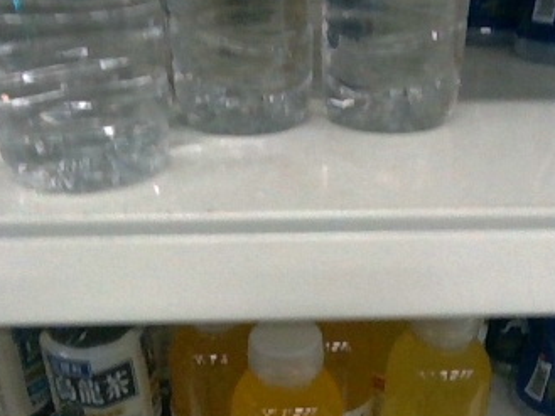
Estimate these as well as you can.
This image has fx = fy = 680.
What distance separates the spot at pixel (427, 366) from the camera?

About 382 millimetres from the camera.

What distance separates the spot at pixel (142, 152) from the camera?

About 250 millimetres from the camera.

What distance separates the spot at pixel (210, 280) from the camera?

About 222 millimetres from the camera.

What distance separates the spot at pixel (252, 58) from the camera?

About 287 millimetres from the camera.

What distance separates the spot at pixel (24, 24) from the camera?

About 221 millimetres from the camera.

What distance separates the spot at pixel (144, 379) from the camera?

About 391 millimetres from the camera.

